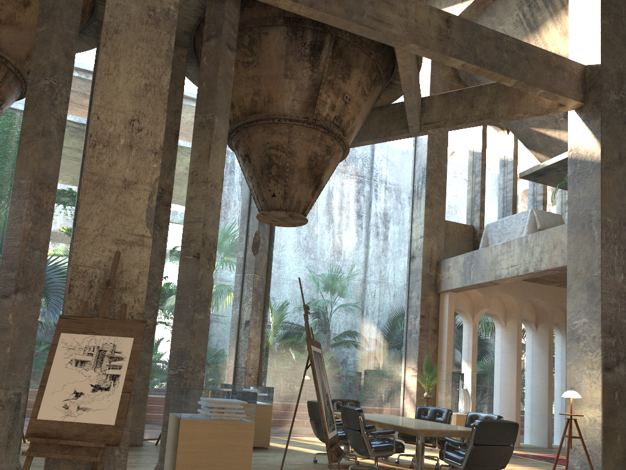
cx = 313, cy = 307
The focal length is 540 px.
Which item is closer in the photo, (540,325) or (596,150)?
(596,150)

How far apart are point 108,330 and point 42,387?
612 millimetres

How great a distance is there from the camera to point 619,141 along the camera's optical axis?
812cm

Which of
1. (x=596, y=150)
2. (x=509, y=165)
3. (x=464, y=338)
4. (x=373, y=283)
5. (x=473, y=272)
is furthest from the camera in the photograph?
(x=373, y=283)

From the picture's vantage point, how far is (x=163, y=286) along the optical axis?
144 feet

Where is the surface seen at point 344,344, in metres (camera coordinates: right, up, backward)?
(3.03, -3.51, -51.64)

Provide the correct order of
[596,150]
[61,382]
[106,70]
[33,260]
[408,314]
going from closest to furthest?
[61,382]
[106,70]
[33,260]
[596,150]
[408,314]

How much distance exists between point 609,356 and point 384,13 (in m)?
5.61

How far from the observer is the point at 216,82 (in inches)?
262

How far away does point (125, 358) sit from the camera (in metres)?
4.02

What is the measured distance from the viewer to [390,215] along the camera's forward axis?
56533 mm

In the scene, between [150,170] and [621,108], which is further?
[621,108]

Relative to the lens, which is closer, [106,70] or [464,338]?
[106,70]

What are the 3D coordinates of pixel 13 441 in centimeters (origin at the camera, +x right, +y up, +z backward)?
(-309, -138, -555)

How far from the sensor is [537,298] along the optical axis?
12819mm

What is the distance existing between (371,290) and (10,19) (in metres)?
49.6

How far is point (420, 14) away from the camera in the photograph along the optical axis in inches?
286

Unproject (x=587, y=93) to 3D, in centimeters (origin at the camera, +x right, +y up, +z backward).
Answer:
(424, 331, -831)

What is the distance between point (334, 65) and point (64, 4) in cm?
351

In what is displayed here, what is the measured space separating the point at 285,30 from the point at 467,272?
6.03m

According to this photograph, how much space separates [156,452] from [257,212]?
5.34 m

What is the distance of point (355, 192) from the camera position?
5444 centimetres

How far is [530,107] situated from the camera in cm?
868
